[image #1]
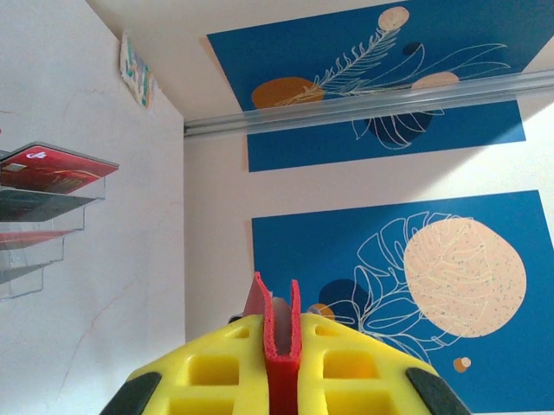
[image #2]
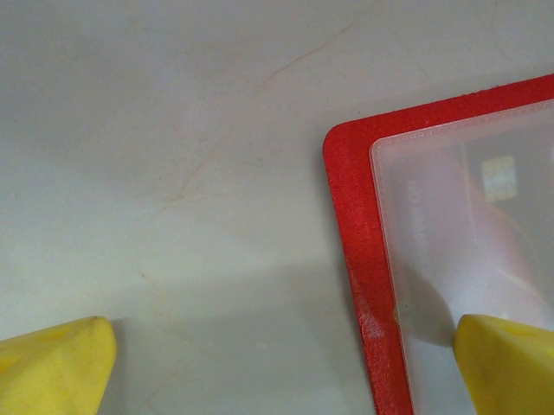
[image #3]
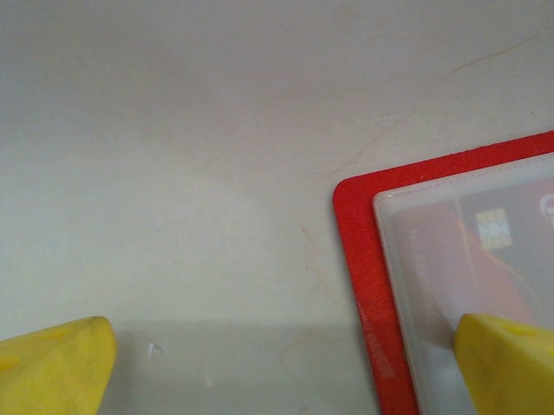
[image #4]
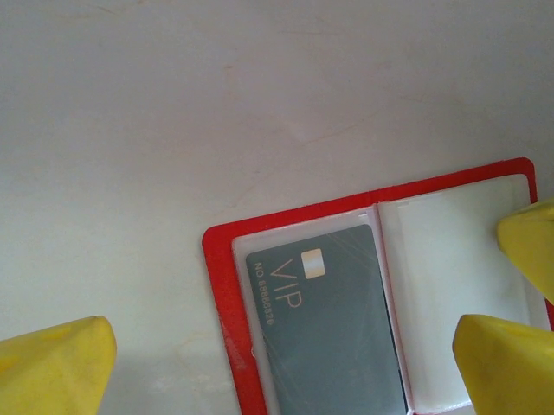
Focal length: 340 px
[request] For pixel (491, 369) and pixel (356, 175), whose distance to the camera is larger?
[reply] pixel (356, 175)
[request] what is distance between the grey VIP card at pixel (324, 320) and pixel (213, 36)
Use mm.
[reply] 129 millimeters
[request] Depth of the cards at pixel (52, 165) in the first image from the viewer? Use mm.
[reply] 229 millimeters
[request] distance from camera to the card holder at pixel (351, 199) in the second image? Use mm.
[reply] 92 millimeters
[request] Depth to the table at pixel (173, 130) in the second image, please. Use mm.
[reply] 91 millimeters
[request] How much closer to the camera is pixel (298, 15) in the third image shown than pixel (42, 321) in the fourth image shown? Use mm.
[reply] 25 millimeters
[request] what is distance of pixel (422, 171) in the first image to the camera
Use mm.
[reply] 757 millimeters
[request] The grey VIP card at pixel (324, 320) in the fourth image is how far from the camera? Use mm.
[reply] 147 millimeters
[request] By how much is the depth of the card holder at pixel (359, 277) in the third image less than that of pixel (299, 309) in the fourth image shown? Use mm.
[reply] 43 millimeters
